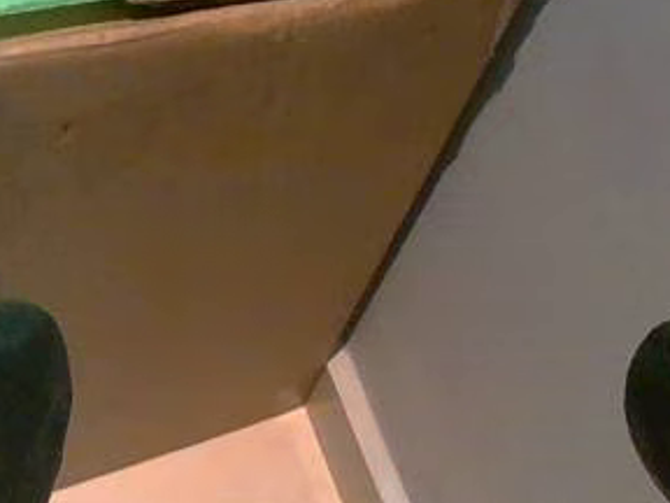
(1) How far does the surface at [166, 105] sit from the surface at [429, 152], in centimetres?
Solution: 17.5 centimetres
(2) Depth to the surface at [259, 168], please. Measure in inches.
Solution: 17.3 inches
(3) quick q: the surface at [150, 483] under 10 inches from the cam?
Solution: No
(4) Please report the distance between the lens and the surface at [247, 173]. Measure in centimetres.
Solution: 44.0 centimetres
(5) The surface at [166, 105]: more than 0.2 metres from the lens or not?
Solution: Yes
